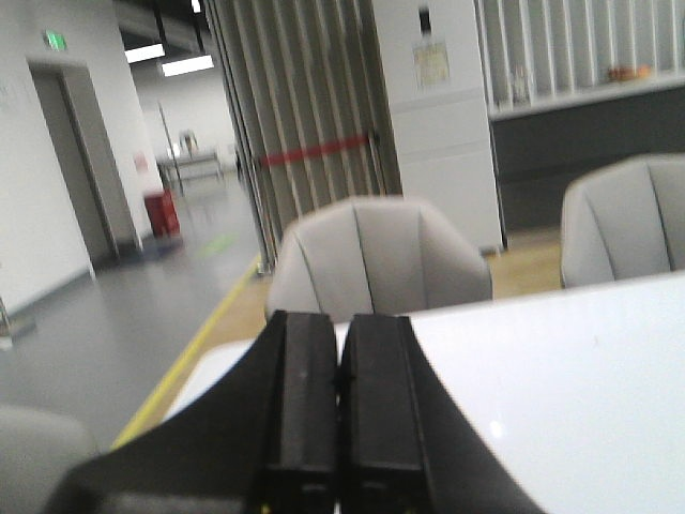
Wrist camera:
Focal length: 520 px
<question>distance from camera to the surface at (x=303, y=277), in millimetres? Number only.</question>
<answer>1153</answer>
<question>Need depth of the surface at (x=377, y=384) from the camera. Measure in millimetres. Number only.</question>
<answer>89</answer>
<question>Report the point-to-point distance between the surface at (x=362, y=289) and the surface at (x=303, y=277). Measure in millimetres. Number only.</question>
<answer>144</answer>
